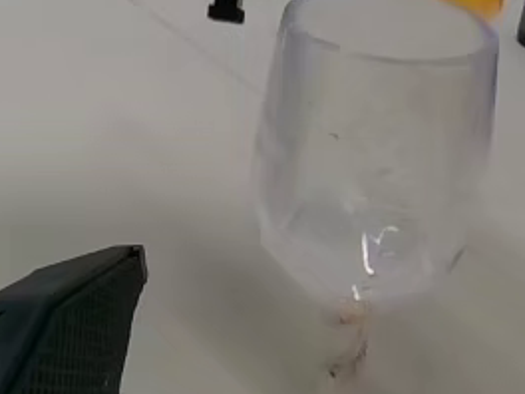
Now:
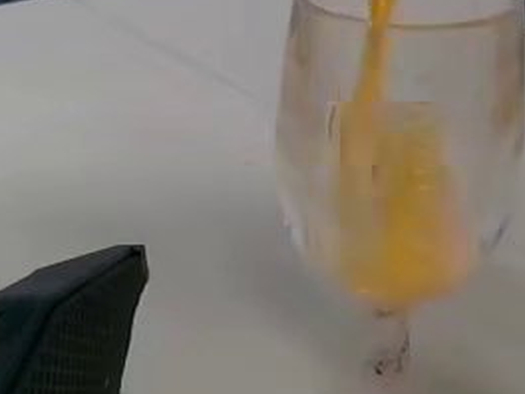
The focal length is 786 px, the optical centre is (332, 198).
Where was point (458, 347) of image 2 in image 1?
[419, 357]
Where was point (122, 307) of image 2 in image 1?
on the gripper
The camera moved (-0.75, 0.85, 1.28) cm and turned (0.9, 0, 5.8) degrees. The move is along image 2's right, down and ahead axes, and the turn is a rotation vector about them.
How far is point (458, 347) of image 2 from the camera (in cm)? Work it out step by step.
Same point in image 1: (419, 357)
Lens distortion: small
With the camera's turn undone = (419, 357) rotated by (-0.9, 0, -5.8) degrees = (436, 360)
Disparity in x = 436 − 458 = -22 px
Pixels from centre = 436 − 332 = 104 px
Depth = (focal length × move right − pixels from centre × move ahead) ÷ disparity = (786 × (-0.75) − 104 × 1.28) ÷ (-22) = (-589.5 − 133.12) ÷ (-22) = -722.62 ÷ (-22) = 32.8 cm
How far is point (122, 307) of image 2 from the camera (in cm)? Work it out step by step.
Same point in image 1: it moves with the camera, so can't triangulate
Estimated depth ≈ 9.4 cm
